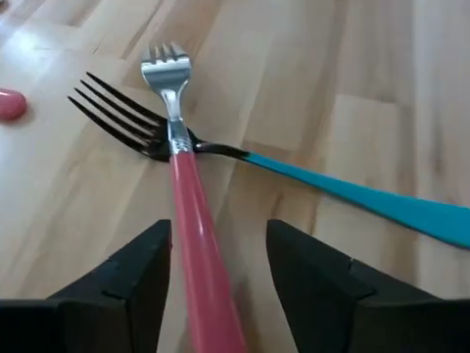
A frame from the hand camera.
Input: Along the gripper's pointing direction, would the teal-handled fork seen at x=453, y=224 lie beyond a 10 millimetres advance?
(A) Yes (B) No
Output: (A) Yes
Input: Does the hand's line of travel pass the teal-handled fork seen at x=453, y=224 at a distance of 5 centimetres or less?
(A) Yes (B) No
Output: (B) No
